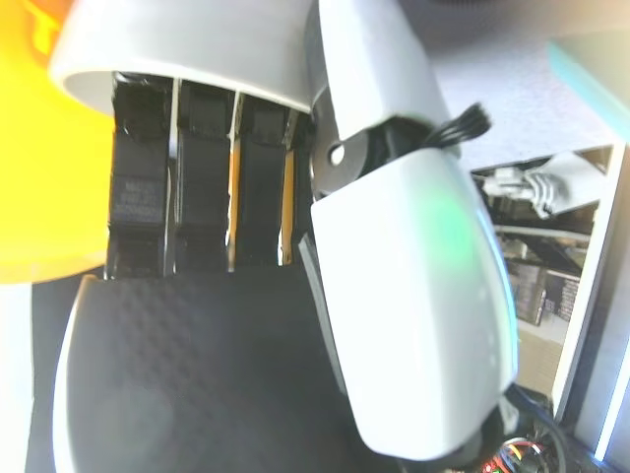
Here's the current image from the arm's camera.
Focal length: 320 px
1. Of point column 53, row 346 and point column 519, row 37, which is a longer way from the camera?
point column 53, row 346
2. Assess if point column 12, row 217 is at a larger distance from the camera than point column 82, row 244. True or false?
false
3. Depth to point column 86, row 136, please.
approx. 16.8cm
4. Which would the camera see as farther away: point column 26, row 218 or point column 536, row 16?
point column 26, row 218
